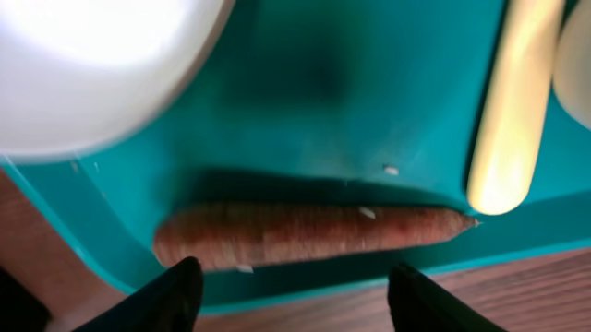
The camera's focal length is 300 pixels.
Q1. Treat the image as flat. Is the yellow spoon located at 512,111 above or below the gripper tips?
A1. above

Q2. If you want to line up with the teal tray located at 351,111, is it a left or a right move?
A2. right

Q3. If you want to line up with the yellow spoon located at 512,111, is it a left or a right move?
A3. right

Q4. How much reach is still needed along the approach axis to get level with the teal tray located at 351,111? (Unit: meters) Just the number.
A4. 0.037

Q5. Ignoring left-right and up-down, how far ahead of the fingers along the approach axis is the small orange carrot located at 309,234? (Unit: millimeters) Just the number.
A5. 28

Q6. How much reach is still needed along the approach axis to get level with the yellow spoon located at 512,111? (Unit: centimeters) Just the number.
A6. 2.7

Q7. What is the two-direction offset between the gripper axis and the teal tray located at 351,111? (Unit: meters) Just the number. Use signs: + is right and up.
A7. 0.021, 0.042

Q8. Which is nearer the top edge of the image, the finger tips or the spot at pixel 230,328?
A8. the finger tips

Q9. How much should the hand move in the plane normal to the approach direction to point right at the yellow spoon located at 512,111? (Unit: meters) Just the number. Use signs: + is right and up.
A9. 0.073, 0.045

